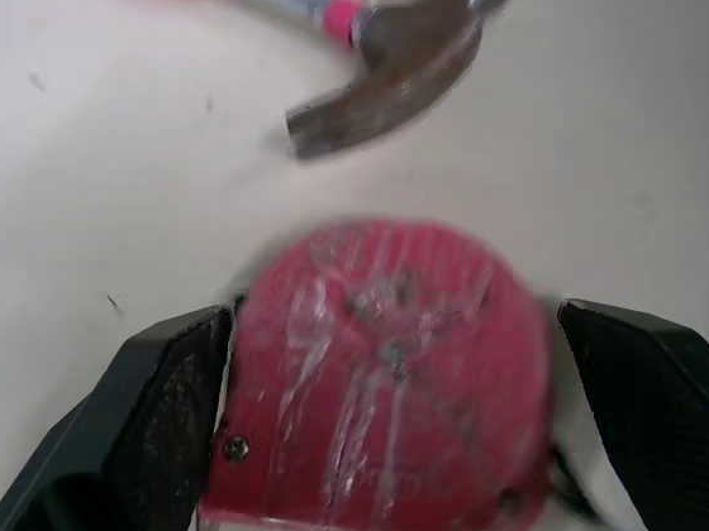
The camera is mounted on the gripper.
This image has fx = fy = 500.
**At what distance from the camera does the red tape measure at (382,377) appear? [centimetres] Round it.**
8 centimetres

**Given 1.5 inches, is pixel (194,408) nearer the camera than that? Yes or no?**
no

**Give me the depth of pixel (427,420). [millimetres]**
77 millimetres

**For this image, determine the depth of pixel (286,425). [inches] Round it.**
3 inches

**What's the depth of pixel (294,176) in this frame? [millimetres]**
113 millimetres

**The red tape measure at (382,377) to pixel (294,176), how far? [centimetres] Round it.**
5 centimetres

